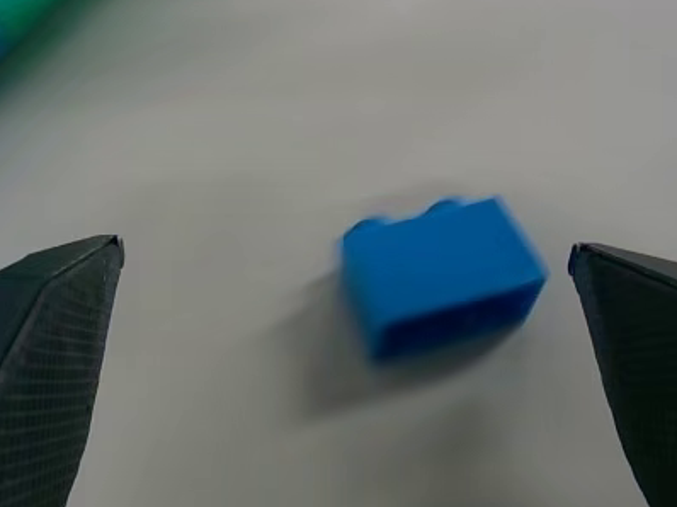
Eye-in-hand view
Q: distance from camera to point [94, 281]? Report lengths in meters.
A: I'd estimate 0.088 m.
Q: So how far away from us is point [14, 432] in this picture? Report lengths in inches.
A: It's about 2.5 in away.
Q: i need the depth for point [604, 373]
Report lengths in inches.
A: That's 3.7 in.
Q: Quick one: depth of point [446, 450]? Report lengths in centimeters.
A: It's about 11.4 cm away.
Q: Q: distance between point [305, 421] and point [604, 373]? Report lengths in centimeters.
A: approx 5.0 cm
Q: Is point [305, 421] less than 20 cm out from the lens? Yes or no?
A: Yes
